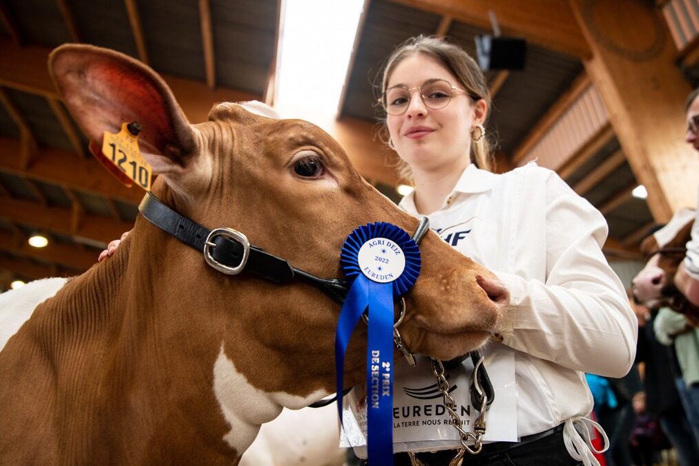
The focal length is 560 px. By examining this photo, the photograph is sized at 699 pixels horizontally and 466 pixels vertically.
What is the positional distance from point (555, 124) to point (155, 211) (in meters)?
7.89

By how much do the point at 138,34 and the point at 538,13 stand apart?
5167mm

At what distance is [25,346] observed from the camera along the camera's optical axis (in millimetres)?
1405

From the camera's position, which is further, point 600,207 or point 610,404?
point 600,207

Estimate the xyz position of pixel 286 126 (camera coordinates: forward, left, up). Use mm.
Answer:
(1385, 154, 259)

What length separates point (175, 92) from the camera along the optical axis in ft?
28.7

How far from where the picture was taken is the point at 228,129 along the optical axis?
1417 mm

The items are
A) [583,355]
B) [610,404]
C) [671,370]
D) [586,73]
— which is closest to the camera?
[583,355]

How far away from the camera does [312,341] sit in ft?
4.09

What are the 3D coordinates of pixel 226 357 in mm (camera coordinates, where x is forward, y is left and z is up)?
(1253, 274, -276)

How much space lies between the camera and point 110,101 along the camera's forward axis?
1281 mm

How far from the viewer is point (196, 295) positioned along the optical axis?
1.27 meters

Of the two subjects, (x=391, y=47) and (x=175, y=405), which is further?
(x=391, y=47)

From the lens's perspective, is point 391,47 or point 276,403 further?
point 391,47

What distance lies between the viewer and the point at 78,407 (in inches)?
50.0

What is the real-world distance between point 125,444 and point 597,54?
6.08 meters

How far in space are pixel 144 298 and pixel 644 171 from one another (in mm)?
5219

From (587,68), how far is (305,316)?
19.3ft

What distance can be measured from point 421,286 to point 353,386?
35 centimetres

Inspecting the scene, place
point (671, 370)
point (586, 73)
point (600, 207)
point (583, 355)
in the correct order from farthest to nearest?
point (600, 207) → point (586, 73) → point (671, 370) → point (583, 355)

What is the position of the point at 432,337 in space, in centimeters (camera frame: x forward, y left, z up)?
(121, -18, -23)

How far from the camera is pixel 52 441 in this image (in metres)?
1.23

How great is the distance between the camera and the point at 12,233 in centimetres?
1898
